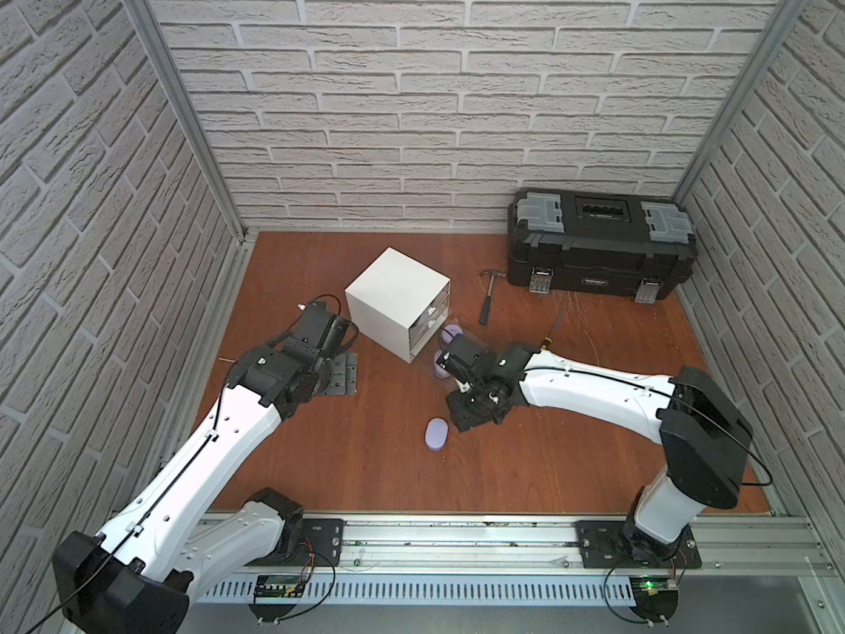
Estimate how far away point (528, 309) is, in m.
1.06
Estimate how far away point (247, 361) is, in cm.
51.6
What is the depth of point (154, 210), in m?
0.88
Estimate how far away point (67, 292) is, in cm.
66.2
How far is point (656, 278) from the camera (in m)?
1.00
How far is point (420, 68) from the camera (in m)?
0.91
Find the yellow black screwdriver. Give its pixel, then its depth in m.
(562, 306), 1.068 m
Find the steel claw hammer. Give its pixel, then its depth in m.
(492, 274), 1.120 m
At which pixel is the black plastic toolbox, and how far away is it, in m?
(562, 239), 0.980 m
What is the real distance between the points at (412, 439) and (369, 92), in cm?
73.3
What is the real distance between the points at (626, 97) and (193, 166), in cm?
99.7
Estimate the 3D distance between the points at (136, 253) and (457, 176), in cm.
72.2
